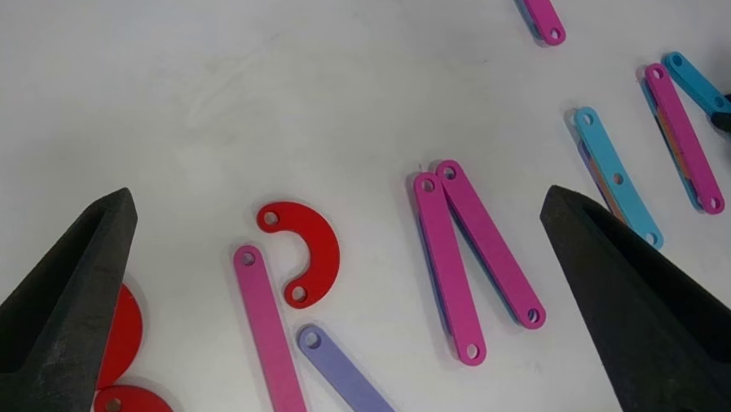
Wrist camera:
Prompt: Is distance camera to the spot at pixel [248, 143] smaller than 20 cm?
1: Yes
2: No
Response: 2

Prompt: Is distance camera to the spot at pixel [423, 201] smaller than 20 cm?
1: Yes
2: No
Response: 2

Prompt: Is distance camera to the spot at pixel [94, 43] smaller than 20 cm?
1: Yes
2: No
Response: 2

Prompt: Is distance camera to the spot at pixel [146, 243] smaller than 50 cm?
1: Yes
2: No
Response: 1

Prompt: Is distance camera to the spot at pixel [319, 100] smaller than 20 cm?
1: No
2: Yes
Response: 1

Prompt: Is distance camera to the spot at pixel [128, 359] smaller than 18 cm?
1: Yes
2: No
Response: 2

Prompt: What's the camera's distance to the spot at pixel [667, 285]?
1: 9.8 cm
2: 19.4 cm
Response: 1

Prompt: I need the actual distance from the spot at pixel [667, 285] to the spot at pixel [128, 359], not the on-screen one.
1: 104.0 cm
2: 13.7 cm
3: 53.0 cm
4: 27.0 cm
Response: 4

